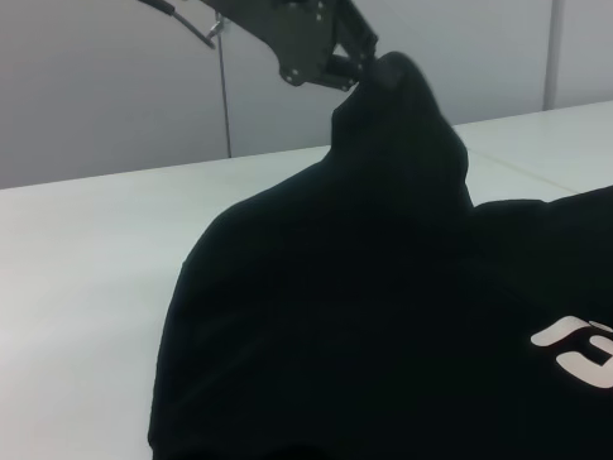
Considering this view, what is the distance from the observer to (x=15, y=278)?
52.8 cm

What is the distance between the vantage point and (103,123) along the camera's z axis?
91.6 cm

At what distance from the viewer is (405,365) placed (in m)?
0.392

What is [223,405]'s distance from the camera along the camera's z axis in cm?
36.2

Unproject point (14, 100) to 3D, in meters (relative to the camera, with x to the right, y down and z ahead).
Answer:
(-0.325, -0.144, 0.885)

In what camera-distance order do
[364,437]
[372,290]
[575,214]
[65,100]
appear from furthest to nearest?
1. [65,100]
2. [575,214]
3. [372,290]
4. [364,437]

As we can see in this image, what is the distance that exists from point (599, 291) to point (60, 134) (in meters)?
0.660

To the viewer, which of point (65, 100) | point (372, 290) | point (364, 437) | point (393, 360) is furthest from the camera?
point (65, 100)

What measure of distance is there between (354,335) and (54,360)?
0.163 metres

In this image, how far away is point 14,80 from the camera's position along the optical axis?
877mm

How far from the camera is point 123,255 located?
0.559 m

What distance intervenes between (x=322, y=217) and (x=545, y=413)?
19.7 cm

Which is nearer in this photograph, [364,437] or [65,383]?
[364,437]

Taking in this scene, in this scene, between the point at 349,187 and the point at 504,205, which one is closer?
the point at 349,187

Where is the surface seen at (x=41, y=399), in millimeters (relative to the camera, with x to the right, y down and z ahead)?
(-131, 84, 385)

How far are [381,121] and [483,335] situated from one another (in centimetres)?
15.4

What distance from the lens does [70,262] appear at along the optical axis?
1.810 feet

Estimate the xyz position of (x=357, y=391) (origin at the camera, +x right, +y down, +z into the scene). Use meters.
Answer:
(0.025, 0.079, 0.371)

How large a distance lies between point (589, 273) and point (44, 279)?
359 millimetres

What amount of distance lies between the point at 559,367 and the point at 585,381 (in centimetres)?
1.6

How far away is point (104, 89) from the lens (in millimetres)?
903

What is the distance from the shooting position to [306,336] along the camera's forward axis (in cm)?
42.2
